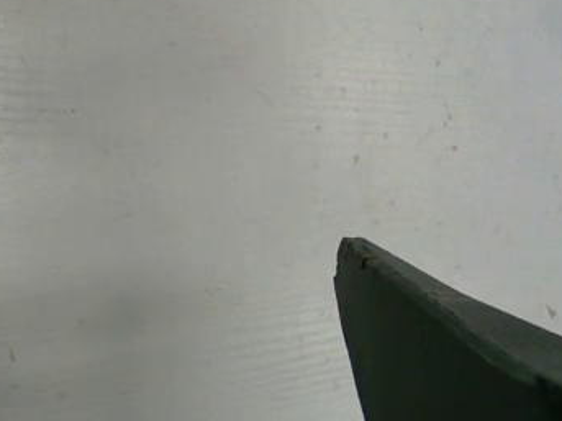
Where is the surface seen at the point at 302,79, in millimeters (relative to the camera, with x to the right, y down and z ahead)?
(7, -52, 282)

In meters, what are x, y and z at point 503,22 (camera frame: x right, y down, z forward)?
(0.098, -0.085, 0.337)

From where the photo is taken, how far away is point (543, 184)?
13.68 inches

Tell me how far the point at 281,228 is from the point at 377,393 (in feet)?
0.495

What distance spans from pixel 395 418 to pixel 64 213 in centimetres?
14.8

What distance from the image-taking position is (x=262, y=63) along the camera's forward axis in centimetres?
27.3

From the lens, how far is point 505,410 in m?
0.085

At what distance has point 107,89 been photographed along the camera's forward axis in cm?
24.0

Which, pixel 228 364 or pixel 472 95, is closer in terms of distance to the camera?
pixel 228 364

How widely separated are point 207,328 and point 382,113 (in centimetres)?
11.5

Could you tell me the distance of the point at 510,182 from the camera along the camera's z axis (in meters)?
0.337

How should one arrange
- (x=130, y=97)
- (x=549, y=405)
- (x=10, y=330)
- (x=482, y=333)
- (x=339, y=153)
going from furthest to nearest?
1. (x=339, y=153)
2. (x=130, y=97)
3. (x=10, y=330)
4. (x=482, y=333)
5. (x=549, y=405)

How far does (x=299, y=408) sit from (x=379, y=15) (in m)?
0.161

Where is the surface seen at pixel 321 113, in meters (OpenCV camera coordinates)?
(0.015, -0.038, 0.286)

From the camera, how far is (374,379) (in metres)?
0.131

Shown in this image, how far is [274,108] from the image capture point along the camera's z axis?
0.903 feet

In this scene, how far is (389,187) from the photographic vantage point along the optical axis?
0.994 ft

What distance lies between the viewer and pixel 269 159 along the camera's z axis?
274 millimetres

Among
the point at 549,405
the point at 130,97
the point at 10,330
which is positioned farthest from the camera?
the point at 130,97

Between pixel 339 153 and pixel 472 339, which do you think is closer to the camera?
pixel 472 339

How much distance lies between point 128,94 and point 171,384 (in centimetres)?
10.4

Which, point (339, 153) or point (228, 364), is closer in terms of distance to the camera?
point (228, 364)

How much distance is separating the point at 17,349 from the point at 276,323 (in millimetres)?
97
